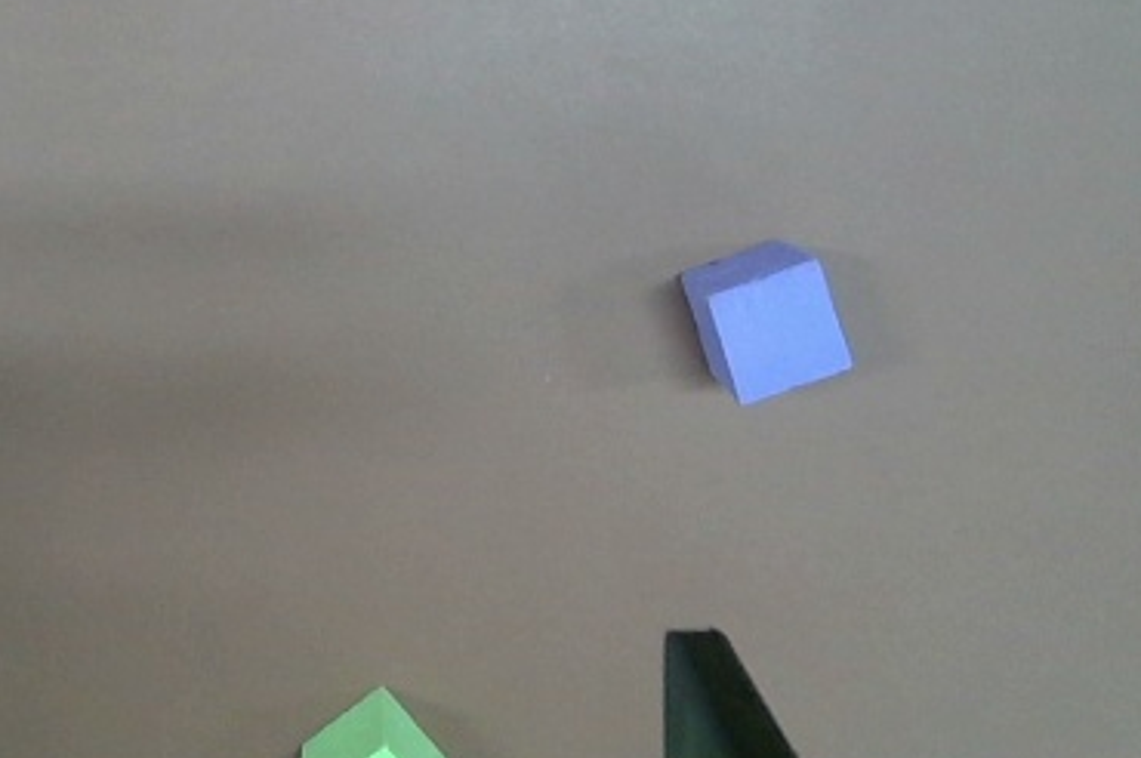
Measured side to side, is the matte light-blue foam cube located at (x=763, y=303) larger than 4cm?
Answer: Yes.
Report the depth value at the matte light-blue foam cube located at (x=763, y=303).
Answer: Maybe 58.5cm.
